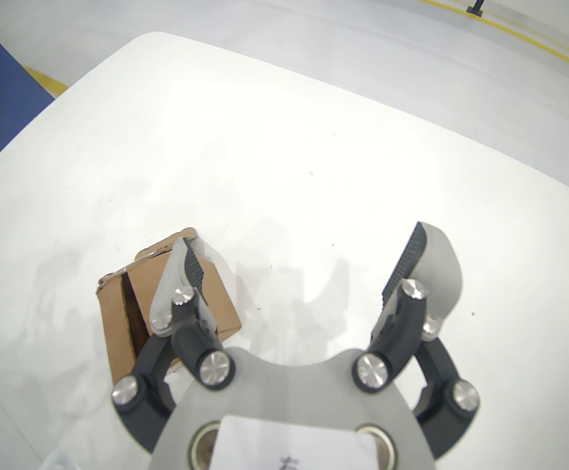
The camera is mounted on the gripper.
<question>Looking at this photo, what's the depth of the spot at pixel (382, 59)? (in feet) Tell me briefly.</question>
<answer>Somewhere near 5.0 feet.</answer>
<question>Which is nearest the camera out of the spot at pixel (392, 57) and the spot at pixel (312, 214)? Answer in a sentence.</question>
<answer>It looks like the spot at pixel (312, 214) is nearer.</answer>
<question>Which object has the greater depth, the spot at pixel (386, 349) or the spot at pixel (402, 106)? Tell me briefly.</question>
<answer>the spot at pixel (402, 106)</answer>
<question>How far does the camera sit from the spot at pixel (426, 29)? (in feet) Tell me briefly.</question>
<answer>5.6 feet or so.</answer>
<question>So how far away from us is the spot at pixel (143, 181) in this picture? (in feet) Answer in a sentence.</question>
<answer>That's 1.0 feet.</answer>
